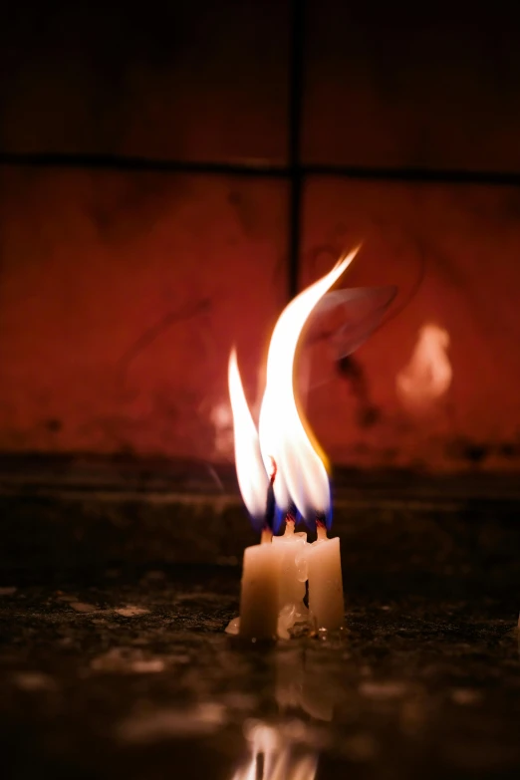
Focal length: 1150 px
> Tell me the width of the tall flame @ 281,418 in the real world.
About 2.6 cm.
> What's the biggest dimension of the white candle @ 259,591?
About 3.8 cm.
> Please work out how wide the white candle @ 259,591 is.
About 1.3 cm.
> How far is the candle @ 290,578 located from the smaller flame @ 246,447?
About 5.6 cm.
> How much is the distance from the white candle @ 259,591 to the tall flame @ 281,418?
About 6.7 cm.
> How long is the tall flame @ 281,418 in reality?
About 9.9 cm.
